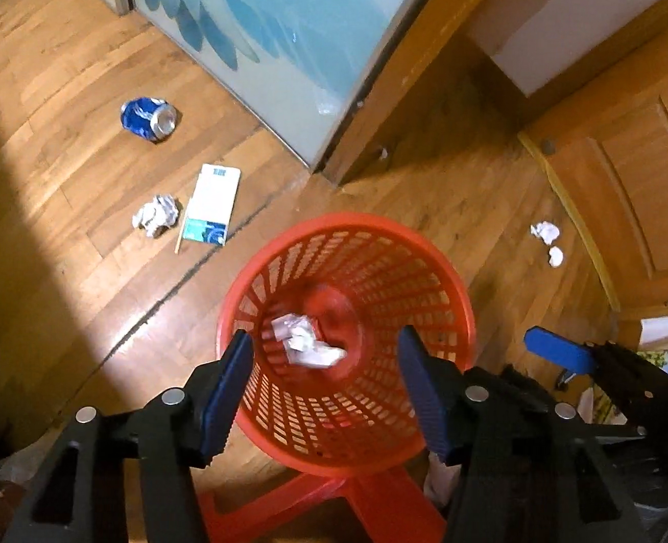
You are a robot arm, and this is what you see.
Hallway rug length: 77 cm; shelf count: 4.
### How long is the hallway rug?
77 cm

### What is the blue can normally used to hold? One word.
Drink

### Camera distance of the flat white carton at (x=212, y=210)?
Roughly 50.6 cm

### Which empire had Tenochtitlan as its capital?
The Aztec Empire

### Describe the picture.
A red slatted basket with white scraps inside stands on a wooden floor, with a crushed can, crumpled paper and other litter lying around it.

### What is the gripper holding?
Nothing, its jaws are open

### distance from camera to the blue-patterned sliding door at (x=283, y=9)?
Roughly 29.3 cm

